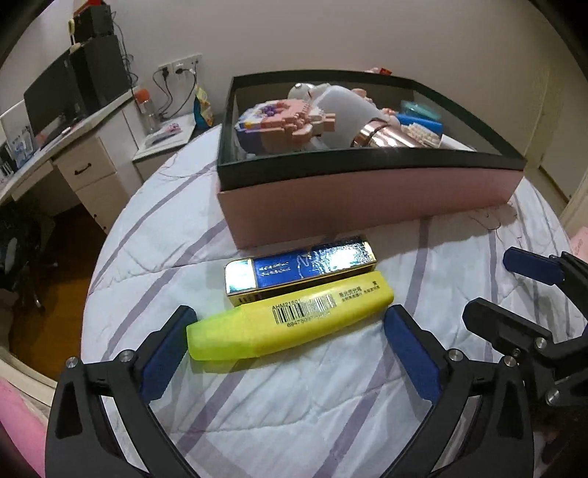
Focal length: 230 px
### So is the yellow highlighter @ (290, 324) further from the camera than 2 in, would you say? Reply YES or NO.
YES

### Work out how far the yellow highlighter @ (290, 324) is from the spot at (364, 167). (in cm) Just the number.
8.4

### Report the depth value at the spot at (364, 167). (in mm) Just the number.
106

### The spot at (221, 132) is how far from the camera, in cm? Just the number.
12.0

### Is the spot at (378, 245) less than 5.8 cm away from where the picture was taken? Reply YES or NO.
NO

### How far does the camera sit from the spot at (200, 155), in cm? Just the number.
21.1

